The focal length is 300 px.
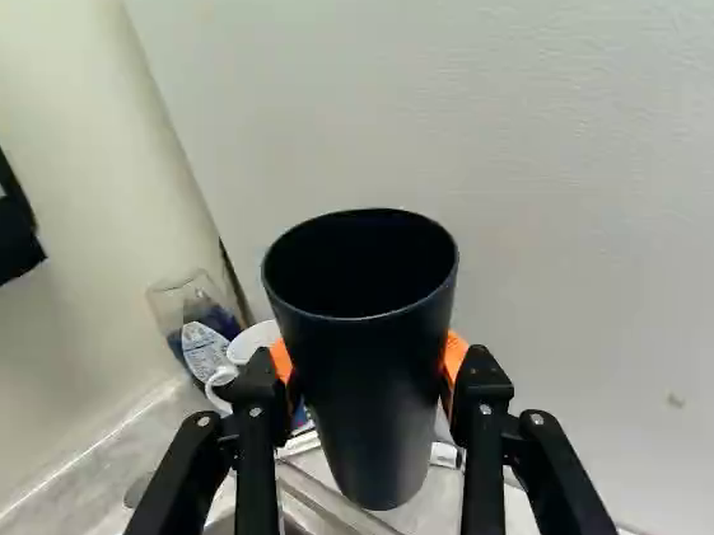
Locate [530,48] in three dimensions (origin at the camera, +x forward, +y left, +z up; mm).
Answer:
(163, -94, 118)

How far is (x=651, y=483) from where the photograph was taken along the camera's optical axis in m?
0.218

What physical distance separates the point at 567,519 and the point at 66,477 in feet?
1.664

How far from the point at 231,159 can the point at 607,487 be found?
485 millimetres

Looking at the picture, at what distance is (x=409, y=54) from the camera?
0.199 meters

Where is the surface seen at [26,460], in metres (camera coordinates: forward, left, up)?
(0.332, 0.373, -0.218)

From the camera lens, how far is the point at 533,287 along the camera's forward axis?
0.212m

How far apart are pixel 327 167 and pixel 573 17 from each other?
0.187 meters

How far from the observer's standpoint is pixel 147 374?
430 mm

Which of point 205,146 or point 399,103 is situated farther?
point 205,146

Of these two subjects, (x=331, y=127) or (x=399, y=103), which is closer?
(x=399, y=103)

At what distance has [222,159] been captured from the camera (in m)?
0.359

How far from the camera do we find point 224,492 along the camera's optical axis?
372mm

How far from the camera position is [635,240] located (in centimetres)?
16.8

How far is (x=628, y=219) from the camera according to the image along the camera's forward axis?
16.6cm

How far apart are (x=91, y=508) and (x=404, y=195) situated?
0.517m

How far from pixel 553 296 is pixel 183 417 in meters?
0.500

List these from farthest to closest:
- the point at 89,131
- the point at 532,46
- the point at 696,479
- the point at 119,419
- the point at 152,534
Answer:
the point at 119,419 → the point at 89,131 → the point at 696,479 → the point at 532,46 → the point at 152,534

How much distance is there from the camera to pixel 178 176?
443 mm

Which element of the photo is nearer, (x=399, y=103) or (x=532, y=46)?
(x=532, y=46)

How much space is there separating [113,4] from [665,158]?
1.832 ft

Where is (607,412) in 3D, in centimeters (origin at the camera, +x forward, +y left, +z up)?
(21.7, -19.0, -11.0)

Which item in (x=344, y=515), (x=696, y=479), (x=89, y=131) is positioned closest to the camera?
(x=696, y=479)
